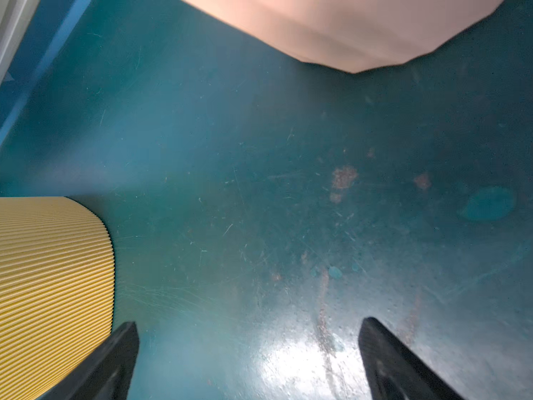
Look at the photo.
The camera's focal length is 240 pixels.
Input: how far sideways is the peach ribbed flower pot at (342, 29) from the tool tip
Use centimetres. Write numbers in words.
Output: right: three centimetres
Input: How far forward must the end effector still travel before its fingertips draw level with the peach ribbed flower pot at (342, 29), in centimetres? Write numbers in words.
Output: three centimetres
